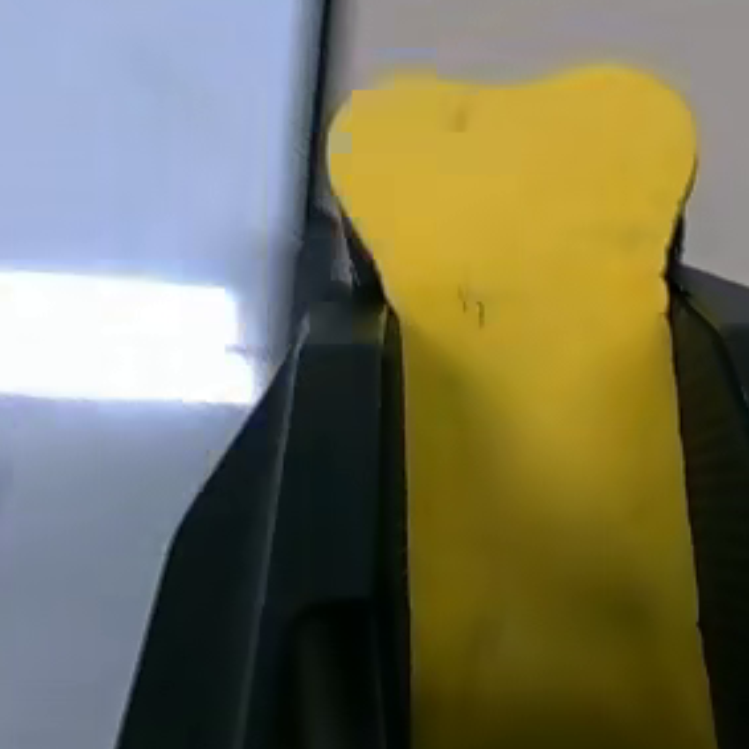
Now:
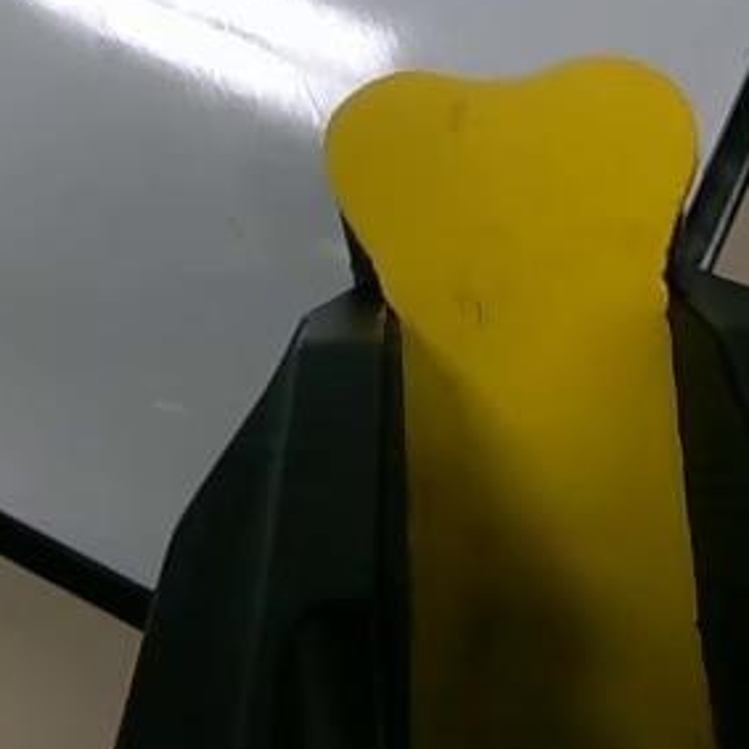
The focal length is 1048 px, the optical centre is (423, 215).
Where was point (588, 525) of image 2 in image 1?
moved
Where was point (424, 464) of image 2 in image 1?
moved
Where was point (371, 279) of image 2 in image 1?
on the gripper
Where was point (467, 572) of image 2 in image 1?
moved
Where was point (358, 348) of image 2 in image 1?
on the gripper
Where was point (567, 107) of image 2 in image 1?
moved
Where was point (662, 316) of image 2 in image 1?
on the gripper
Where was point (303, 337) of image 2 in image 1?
on the gripper
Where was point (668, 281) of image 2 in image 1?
on the gripper
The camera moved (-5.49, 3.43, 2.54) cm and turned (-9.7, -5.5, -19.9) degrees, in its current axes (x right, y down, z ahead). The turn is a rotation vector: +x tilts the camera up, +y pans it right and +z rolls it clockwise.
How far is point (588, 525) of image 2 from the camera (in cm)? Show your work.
Match in image 1: it moved, so can't triangulate
Depth ≈ 8.7 cm
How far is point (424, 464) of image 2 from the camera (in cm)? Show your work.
Match in image 1: it moved, so can't triangulate
Depth ≈ 8.8 cm
